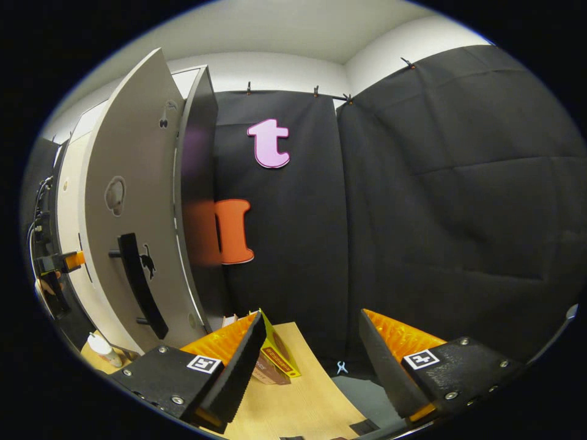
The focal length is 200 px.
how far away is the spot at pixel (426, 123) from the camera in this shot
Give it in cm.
21.1 cm
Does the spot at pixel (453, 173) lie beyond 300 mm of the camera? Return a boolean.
False
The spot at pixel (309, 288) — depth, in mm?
369 mm
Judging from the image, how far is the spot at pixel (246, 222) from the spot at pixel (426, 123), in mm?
357 mm
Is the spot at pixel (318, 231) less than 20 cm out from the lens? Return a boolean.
False
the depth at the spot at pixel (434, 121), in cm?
19.6 cm
